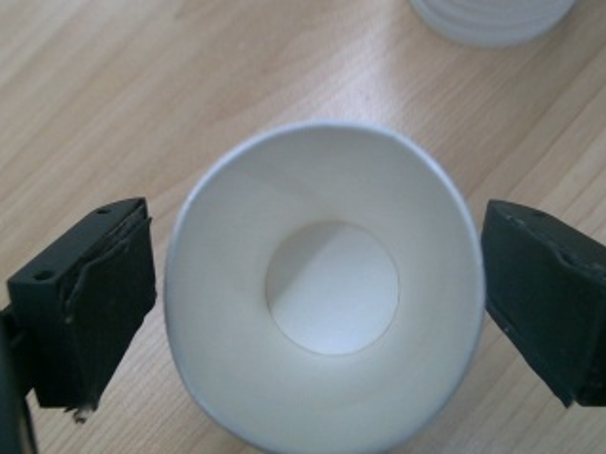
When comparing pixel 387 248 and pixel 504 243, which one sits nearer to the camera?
pixel 504 243

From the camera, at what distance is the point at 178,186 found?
0.182 metres

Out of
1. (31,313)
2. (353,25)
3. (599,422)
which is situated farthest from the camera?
(353,25)

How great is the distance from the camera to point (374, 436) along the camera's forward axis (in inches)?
3.52

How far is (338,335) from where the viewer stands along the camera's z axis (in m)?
0.162

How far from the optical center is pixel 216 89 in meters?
0.188

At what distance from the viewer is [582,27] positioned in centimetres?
17.4

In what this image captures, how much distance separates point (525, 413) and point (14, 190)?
240mm

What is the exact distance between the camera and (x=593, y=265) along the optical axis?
7.1 centimetres

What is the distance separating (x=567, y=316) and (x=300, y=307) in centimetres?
10.4

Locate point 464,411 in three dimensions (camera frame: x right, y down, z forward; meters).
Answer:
(0.060, 0.069, 0.154)

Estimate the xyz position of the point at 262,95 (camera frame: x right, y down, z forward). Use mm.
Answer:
(-19, -59, 185)

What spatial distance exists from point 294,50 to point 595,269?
0.156 metres

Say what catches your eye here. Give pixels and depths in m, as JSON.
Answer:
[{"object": "cup", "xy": [324, 288], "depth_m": 0.166}]

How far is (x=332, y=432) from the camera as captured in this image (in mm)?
93

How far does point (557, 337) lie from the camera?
0.077 metres

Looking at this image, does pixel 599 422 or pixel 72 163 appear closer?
pixel 599 422

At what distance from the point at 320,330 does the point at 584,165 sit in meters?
0.122
